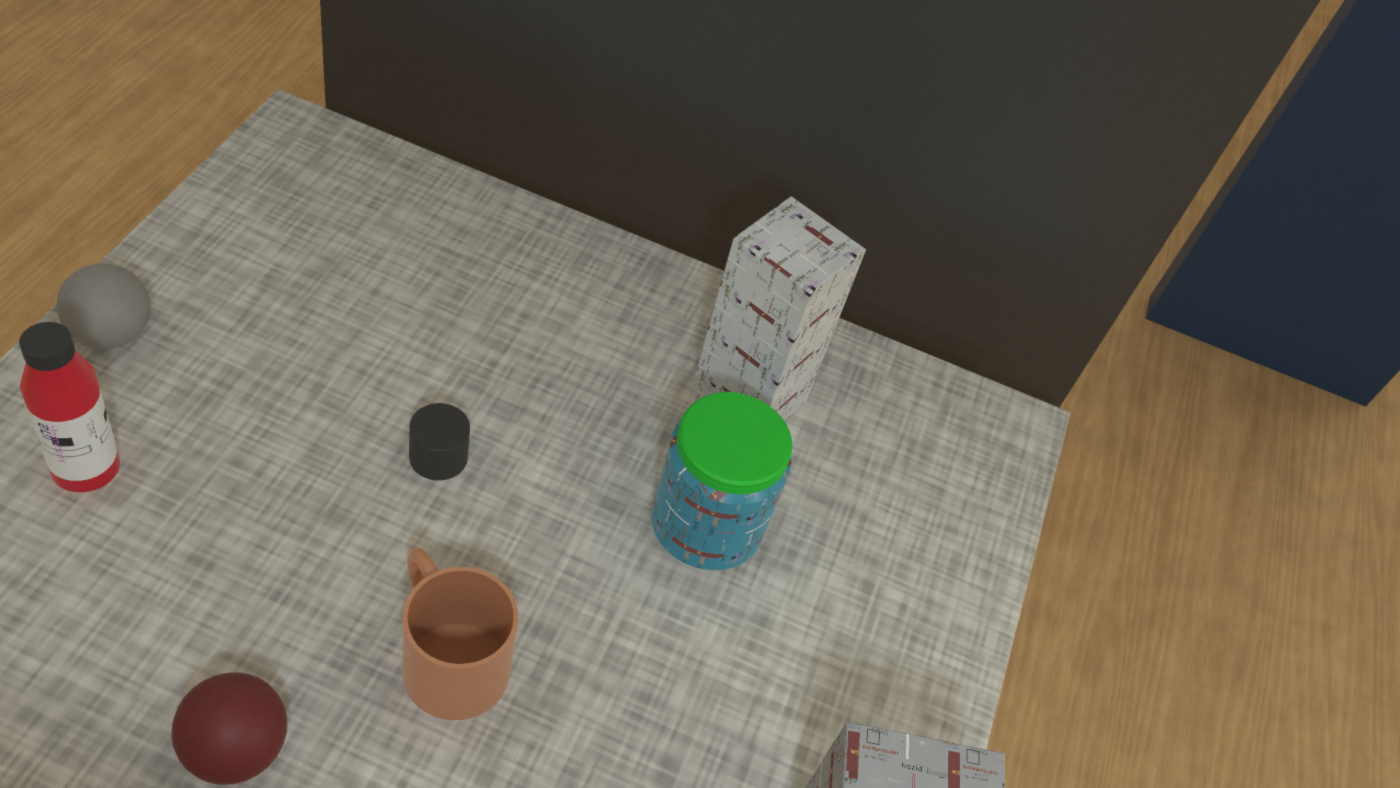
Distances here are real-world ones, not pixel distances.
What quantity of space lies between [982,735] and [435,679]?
386 mm

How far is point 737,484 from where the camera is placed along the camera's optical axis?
88.4cm

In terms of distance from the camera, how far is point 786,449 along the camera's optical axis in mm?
908

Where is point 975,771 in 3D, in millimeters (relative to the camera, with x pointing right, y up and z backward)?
(154, -210, -730)

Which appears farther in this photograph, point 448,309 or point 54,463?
point 448,309

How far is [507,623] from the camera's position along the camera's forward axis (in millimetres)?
864

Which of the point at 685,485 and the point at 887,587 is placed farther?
the point at 887,587

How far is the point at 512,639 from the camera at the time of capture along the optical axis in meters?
0.825

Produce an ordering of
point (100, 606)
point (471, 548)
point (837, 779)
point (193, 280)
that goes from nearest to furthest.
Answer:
1. point (837, 779)
2. point (100, 606)
3. point (471, 548)
4. point (193, 280)

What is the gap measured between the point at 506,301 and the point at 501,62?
258 mm

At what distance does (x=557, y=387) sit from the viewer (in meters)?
1.051

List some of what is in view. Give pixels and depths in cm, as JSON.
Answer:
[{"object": "bottle", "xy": [67, 410], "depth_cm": 84.9}, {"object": "ball", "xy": [229, 728], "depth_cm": 76.9}]

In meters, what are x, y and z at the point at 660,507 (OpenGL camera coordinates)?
(-0.029, -0.082, -0.952)

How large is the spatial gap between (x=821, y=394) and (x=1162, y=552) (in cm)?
100.1

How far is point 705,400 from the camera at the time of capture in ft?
3.026

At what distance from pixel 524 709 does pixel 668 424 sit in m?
0.270

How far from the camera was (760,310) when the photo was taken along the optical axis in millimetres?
957

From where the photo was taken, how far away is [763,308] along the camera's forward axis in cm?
95.3
